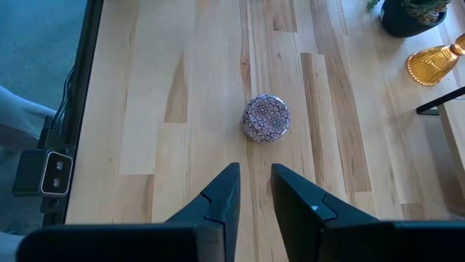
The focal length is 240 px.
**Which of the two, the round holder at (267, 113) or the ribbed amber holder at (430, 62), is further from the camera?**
The ribbed amber holder.

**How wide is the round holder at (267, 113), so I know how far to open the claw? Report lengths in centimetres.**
Approx. 6.3 cm.

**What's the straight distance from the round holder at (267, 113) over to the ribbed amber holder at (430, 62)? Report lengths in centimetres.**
Approx. 33.2 cm.

